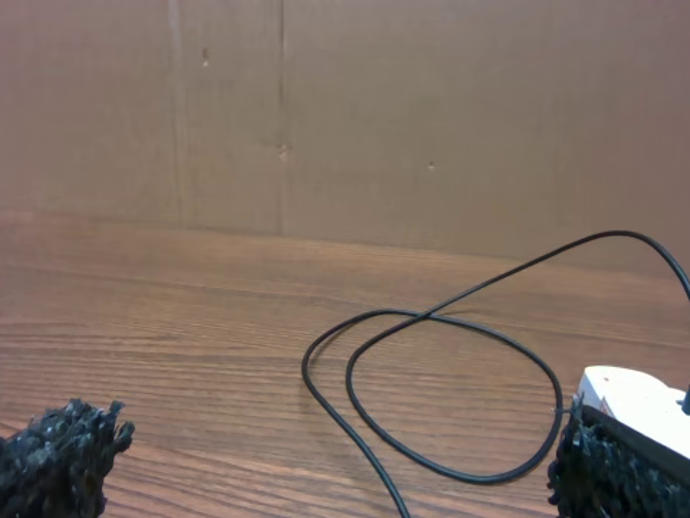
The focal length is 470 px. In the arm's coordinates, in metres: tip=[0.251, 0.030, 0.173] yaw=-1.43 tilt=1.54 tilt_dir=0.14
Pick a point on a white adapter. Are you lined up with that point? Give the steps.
White adapter: at (620, 390)
Going straight down, the gripper lands: below the picture
Offset right in the picture ≈ 0.193 m
Offset up in the picture ≈ 0.172 m
Picture right, in the arm's axes = (cos(yaw), sin(yaw)) = (cos(-1.43), sin(-1.43)) = (0.140, -0.990)
Picture up, in the arm's axes = (-sin(yaw), cos(yaw)) = (0.990, 0.140)
Move = offset right · picture right + offset up · picture up = 0.193 · (0.140, -0.990) + 0.172 · (0.990, 0.140) = (0.197, -0.167) m
Target = tip + move = (0.251, 0.030) + (0.197, -0.167) = (0.448, -0.137) m
Distance to move = √(0.197² + (-0.167)²) = 0.258 m
Lined up (within 0.02 m)? 0.258 ≥ 0.02, so no
